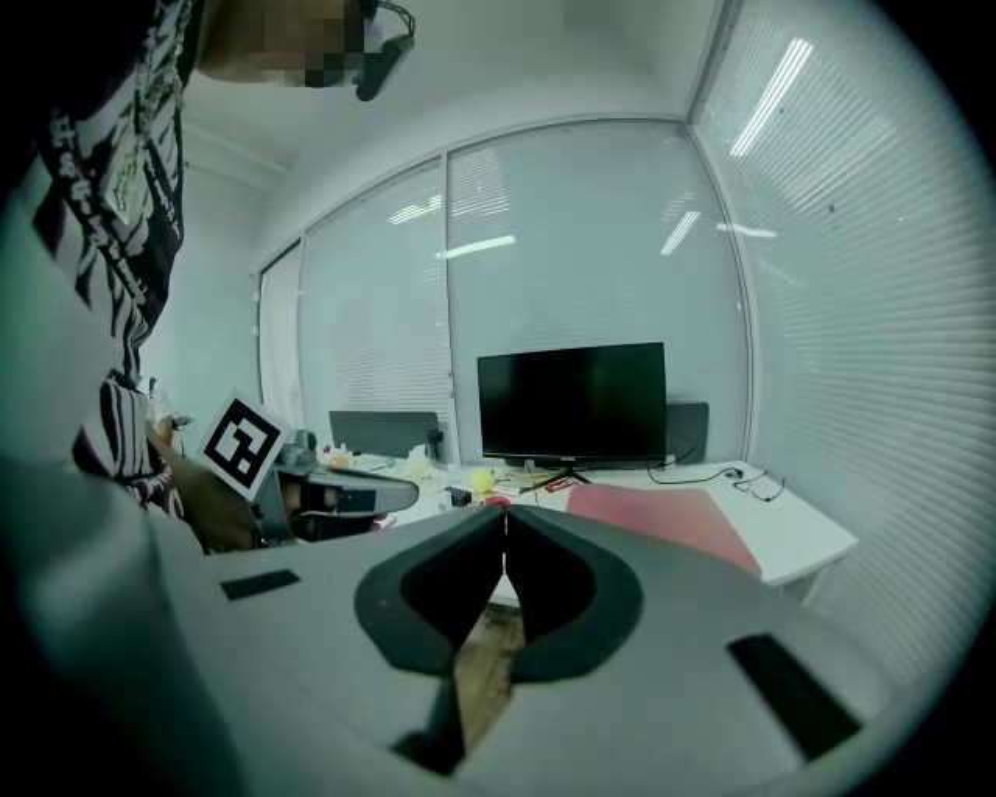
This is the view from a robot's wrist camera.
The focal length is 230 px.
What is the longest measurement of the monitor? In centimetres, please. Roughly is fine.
around 60 centimeters
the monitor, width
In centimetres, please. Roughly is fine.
around 38 centimeters
